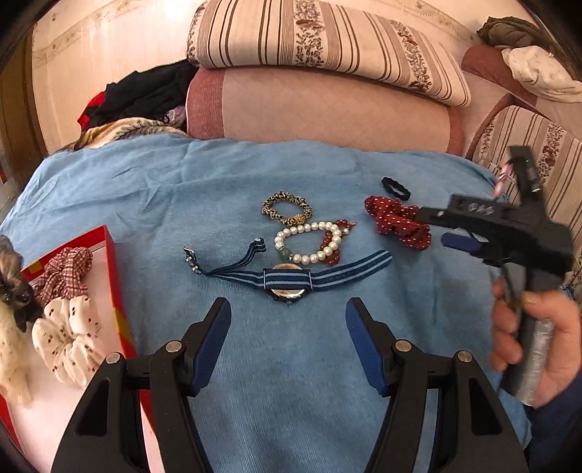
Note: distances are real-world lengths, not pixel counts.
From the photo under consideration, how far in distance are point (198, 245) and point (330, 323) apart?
15.9cm

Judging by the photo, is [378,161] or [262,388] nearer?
[262,388]

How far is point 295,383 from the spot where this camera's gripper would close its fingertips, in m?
0.077

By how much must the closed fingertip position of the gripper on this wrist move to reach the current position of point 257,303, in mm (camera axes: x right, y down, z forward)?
(-29, 20, 67)

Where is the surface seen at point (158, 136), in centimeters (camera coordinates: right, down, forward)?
(-30.0, -24.3, 40.4)

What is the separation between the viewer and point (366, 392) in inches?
5.72

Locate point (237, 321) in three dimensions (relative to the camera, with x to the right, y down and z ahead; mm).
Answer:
(-45, 67, 183)

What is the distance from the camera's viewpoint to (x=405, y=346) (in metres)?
0.070

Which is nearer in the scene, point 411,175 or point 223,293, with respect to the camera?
point 223,293

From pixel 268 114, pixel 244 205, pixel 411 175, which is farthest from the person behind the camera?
pixel 268 114

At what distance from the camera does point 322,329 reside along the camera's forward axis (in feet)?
0.610

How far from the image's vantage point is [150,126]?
0.413 meters

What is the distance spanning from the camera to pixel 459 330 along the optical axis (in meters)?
0.181

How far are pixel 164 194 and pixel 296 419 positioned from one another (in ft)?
1.023

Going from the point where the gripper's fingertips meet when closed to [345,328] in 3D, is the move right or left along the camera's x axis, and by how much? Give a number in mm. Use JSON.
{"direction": "right", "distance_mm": 50}

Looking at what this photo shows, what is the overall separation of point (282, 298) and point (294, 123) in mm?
412

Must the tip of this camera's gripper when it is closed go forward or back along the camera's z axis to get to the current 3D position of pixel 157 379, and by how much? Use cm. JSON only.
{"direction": "back", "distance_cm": 7.7}

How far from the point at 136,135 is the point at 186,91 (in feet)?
0.576

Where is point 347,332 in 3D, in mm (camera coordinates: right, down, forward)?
(52, 79, 185)

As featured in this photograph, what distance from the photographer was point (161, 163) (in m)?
0.352

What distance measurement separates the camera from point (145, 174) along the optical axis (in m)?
0.322

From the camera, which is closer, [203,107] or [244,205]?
[244,205]

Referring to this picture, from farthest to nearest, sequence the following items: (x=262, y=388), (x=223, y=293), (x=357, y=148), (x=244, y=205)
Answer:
(x=357, y=148) > (x=244, y=205) > (x=223, y=293) > (x=262, y=388)

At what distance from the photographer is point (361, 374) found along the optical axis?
0.515 ft

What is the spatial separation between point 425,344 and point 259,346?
0.159 metres

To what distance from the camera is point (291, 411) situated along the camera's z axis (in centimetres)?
13.3

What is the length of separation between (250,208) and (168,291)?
145mm
